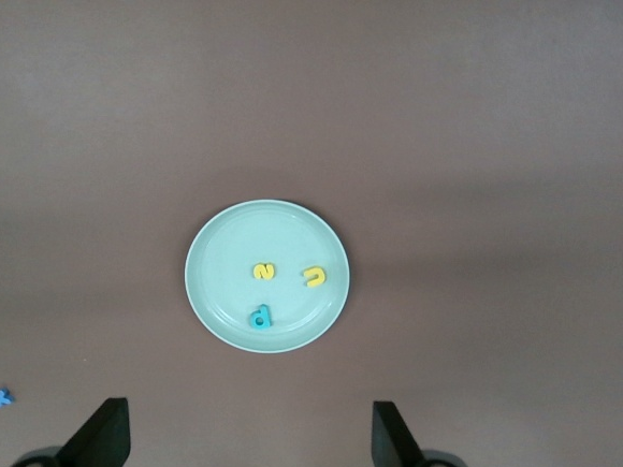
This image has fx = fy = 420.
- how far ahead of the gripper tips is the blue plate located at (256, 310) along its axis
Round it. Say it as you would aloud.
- Thirty-seven centimetres
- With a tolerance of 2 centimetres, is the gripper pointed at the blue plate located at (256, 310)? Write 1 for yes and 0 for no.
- 0
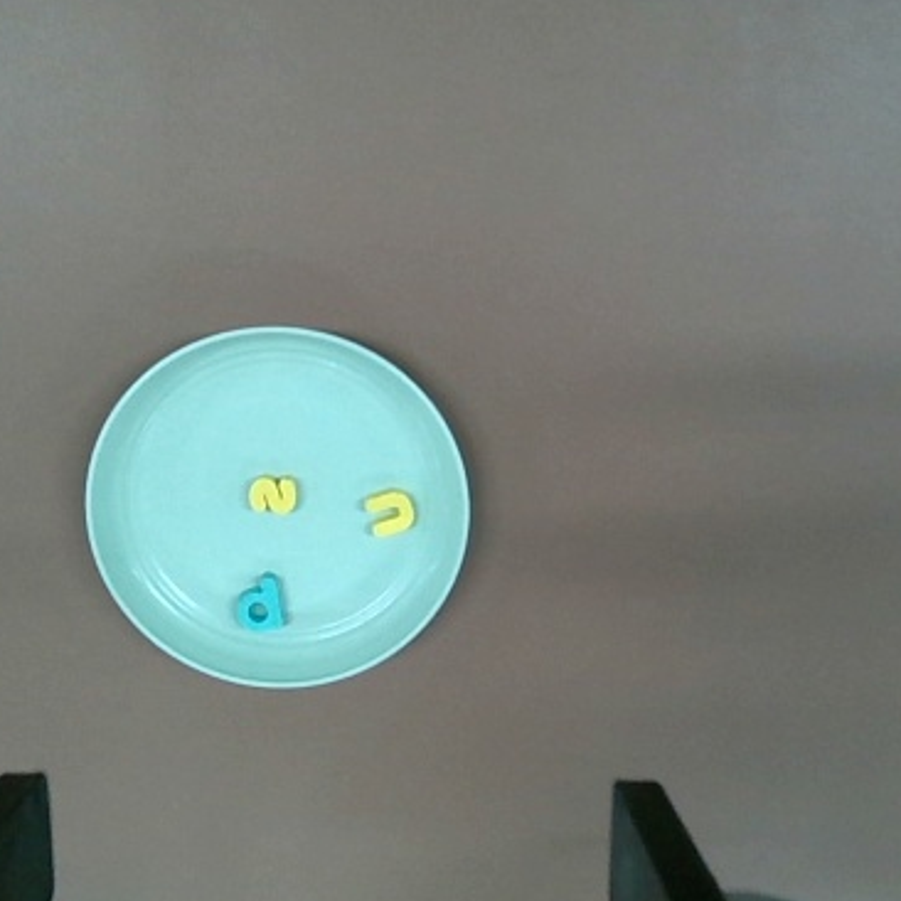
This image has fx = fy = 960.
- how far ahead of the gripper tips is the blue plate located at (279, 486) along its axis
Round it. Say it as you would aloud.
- Thirty-five centimetres
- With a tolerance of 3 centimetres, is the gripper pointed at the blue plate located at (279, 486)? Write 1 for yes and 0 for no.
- 0
